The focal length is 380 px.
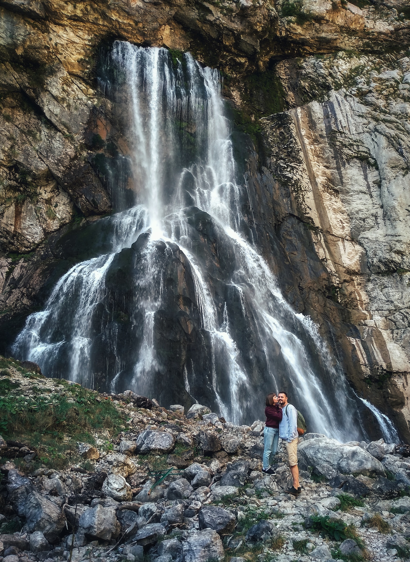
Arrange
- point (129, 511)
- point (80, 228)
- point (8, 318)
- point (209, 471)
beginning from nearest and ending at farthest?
point (129, 511) → point (209, 471) → point (8, 318) → point (80, 228)

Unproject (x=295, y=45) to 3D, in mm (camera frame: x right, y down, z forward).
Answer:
(5737, -14856, 24125)

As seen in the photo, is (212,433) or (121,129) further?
(121,129)

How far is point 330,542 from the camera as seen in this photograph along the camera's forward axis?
4082 mm

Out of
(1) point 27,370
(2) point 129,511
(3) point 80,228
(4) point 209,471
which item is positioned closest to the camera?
(2) point 129,511

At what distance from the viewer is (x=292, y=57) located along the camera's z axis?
24.6 meters

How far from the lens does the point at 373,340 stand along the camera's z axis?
18016mm

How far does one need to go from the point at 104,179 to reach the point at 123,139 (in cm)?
295

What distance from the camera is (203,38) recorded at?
23.3m

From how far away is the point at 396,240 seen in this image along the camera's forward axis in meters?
19.4

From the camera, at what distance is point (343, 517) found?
4621 mm

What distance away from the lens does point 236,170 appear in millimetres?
21531

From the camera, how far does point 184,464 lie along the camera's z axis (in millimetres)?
6285

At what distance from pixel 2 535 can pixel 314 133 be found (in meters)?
22.7

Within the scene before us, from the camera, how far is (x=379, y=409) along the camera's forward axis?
16.8 metres

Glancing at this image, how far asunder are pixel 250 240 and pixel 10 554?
668 inches

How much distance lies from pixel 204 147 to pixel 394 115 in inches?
423

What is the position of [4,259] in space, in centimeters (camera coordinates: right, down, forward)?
(-1008, -109, 1920)

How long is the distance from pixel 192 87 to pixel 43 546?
79.9ft

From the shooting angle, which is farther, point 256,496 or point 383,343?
point 383,343

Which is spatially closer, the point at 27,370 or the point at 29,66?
the point at 27,370

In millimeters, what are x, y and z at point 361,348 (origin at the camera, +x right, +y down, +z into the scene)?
(7331, 3136, 17844)

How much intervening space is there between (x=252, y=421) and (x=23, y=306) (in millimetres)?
11186
